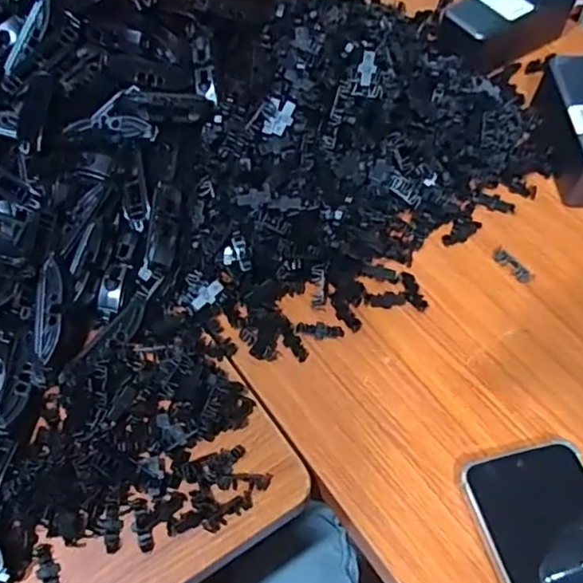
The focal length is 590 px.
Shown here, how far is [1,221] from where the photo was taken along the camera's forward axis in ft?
1.44

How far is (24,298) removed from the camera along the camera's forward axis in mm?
395

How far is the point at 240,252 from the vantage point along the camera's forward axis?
441 mm

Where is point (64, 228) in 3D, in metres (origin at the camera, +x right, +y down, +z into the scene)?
(-0.164, -0.045, 0.421)

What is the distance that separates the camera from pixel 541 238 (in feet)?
1.64

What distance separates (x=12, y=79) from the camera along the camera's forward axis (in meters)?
0.48

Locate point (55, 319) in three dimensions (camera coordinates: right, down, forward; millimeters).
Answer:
(-158, 19, 381)

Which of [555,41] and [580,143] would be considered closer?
[580,143]

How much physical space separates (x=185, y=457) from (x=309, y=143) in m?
0.26

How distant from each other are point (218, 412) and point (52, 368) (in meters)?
0.12

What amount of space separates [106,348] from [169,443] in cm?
8.3

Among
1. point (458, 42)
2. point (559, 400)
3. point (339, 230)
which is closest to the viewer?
point (559, 400)

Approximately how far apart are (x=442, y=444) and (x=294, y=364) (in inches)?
4.65

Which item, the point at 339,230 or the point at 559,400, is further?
the point at 339,230

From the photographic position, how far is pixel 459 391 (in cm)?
42.4

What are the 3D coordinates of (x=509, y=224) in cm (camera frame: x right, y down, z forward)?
(17.9, -5.3, 50.9)

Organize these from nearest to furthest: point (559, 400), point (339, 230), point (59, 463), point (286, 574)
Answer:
point (59, 463) → point (559, 400) → point (339, 230) → point (286, 574)

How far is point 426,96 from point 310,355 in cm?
25.3

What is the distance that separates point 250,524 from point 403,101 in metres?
0.36

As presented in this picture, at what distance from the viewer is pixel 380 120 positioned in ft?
1.66

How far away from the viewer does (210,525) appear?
0.36 m

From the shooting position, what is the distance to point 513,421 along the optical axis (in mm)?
414

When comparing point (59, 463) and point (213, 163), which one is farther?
point (213, 163)
